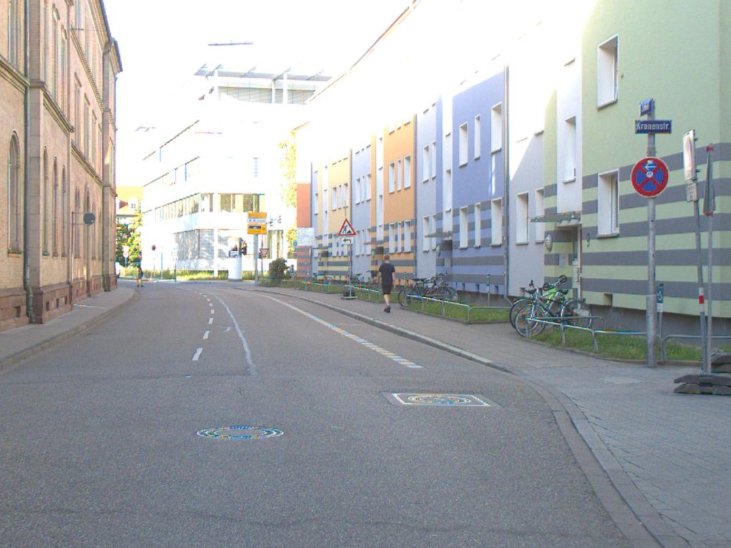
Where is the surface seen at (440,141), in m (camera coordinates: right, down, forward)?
(2.87, -4.90, 42.76)

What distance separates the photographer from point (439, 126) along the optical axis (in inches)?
1684

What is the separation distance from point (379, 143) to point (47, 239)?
1103 inches

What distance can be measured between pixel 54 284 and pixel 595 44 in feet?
54.1

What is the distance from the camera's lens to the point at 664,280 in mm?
21396

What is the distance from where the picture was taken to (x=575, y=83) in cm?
2666

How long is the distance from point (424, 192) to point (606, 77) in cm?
2130

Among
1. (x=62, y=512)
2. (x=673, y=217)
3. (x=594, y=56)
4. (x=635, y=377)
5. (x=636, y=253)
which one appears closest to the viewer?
(x=62, y=512)

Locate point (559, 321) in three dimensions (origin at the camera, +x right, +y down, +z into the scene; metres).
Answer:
(4.12, 0.97, 23.74)

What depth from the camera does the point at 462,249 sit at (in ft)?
127

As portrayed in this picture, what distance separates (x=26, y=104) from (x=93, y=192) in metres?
26.9

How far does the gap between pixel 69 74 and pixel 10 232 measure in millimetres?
12280

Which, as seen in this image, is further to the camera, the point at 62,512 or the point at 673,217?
the point at 673,217

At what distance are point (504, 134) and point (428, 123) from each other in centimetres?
1224

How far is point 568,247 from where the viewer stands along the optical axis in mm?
28056

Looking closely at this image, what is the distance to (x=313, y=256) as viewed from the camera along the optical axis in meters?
75.0

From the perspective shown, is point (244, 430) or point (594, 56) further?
point (594, 56)

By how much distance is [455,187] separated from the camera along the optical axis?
39.9 metres

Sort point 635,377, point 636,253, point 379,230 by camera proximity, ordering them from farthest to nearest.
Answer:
point 379,230
point 636,253
point 635,377

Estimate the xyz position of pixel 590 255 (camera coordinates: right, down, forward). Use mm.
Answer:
(5124, -413, 25504)

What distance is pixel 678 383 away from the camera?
15.1 m

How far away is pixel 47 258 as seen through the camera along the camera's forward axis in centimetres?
2998

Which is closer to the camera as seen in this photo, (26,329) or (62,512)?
(62,512)
